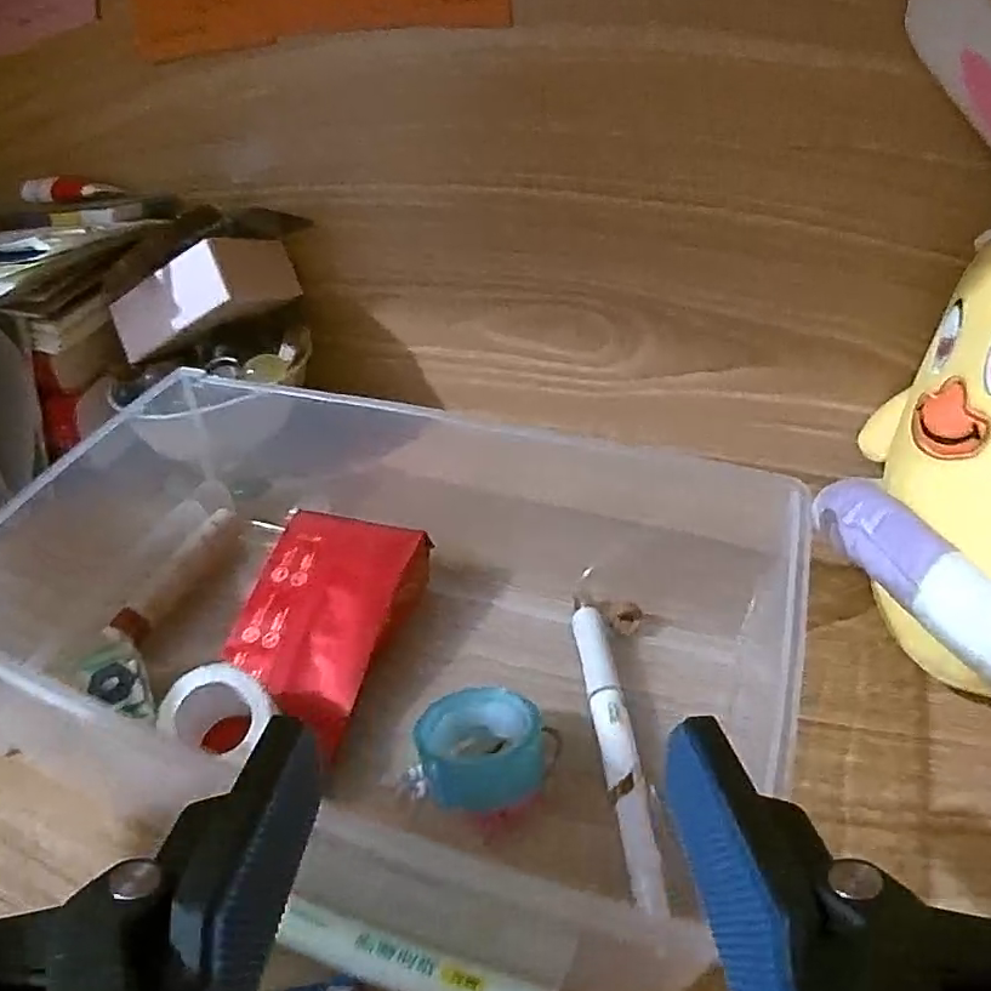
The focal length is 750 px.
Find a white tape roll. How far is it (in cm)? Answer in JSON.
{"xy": [211, 710], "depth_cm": 22.3}
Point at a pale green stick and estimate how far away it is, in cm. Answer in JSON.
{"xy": [423, 964], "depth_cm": 17.3}
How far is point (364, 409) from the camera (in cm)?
27.3
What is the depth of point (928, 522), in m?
0.213
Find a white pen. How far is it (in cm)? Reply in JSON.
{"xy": [611, 704], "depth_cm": 24.0}
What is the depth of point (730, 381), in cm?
34.3
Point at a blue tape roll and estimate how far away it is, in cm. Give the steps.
Location: (478, 734)
Opposite edges: (411, 744), (549, 757)
Size in the image = sqrt((549 - 411)^2 + (757 - 744)^2) = 139 px
Actual size ≈ 4.0 cm
Depth = focal length * actual size / size in the image = 750 * 4.0 / 139 = 21.6 cm
